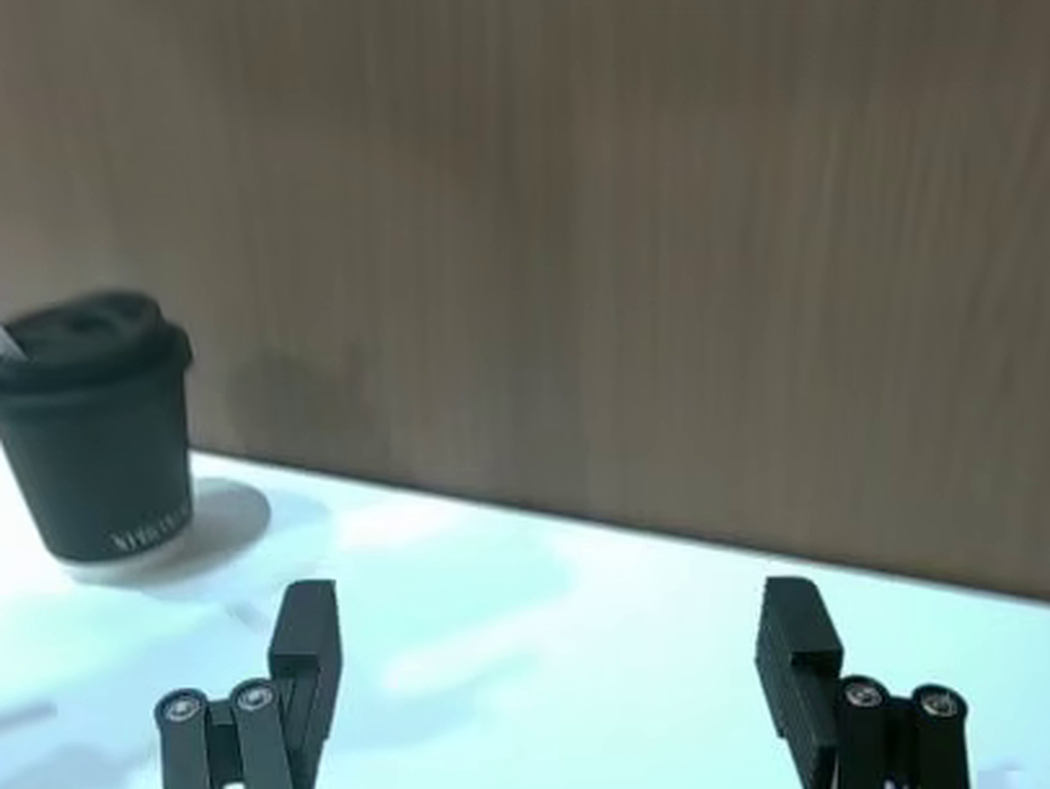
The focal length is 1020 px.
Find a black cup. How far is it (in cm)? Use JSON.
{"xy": [86, 412], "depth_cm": 38.9}
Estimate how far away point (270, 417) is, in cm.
51.5
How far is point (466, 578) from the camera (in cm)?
43.1
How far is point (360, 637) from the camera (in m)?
0.40
